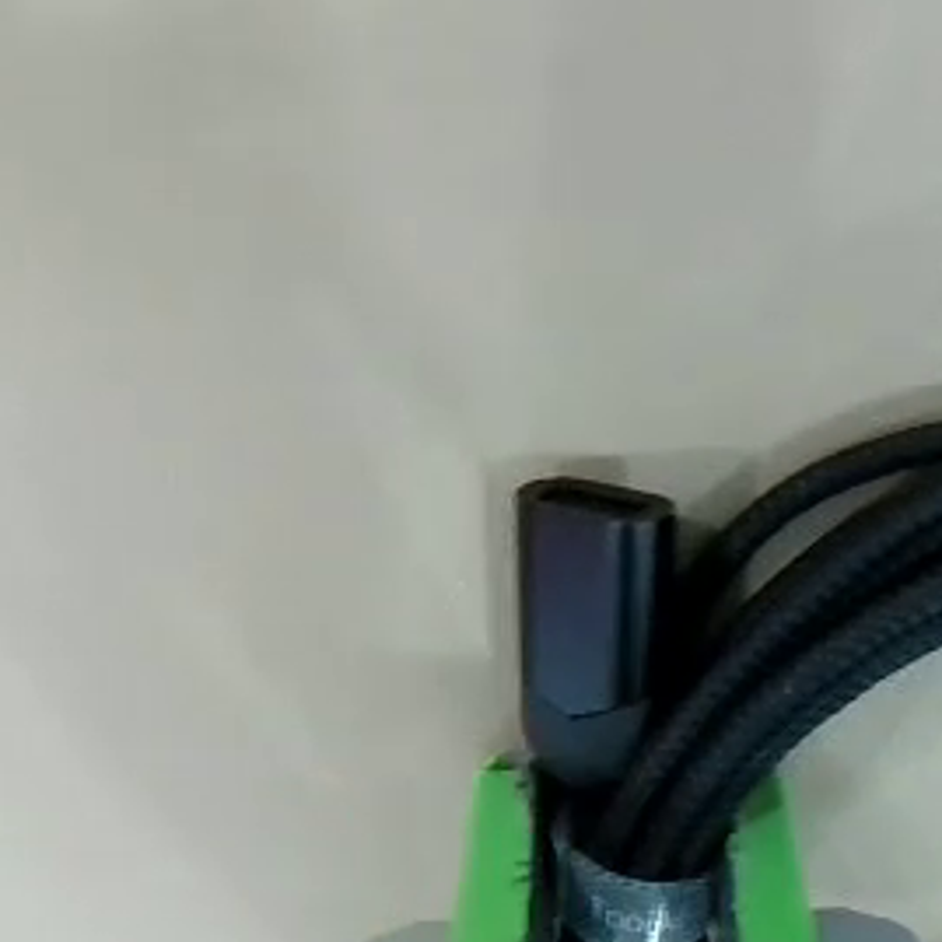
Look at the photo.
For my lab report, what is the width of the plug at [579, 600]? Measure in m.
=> 0.014 metres
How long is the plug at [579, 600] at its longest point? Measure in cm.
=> It measures roughly 3.2 centimetres.
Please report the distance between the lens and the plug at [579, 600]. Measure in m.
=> 0.127 metres or so.
